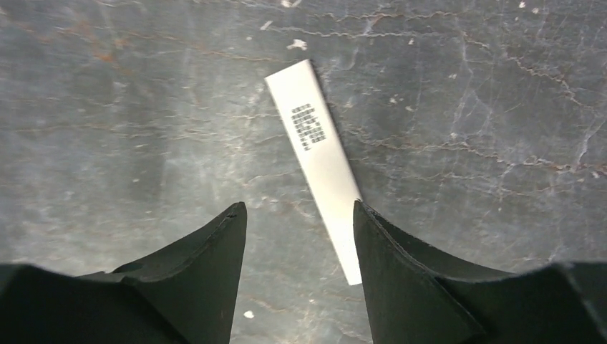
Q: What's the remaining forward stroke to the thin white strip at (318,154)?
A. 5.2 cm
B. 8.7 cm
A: A. 5.2 cm
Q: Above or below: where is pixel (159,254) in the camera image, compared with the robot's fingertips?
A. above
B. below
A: B. below
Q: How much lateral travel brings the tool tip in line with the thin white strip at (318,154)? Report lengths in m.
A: 0.012 m right
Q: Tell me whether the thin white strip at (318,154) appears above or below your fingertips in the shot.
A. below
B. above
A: B. above
